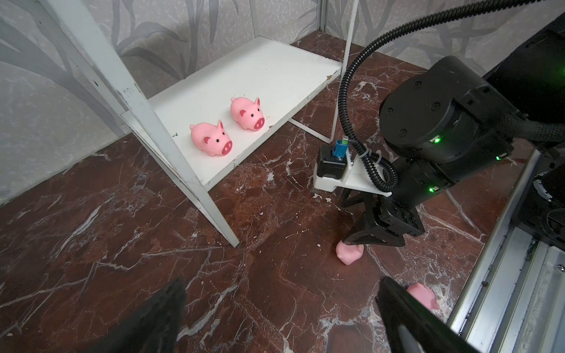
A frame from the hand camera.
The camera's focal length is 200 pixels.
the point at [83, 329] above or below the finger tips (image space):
below
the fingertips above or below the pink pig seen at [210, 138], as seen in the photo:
below
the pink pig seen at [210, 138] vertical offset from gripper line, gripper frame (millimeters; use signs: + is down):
-25
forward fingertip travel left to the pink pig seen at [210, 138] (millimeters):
148
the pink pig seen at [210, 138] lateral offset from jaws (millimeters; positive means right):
-74
